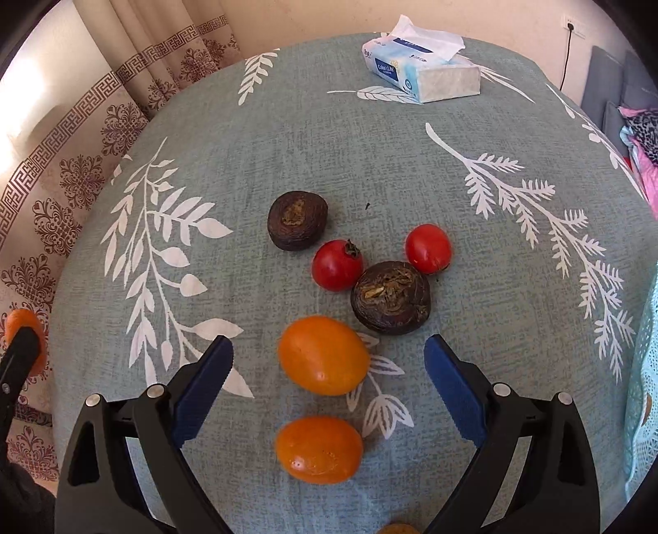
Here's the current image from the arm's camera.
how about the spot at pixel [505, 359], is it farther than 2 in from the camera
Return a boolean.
true
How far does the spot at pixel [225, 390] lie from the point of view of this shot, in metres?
0.134 m
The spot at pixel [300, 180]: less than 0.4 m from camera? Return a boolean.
true
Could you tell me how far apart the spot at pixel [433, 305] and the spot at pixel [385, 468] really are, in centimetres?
9.3 cm
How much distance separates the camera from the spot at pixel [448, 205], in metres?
0.152 m
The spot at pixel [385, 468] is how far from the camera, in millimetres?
98 mm
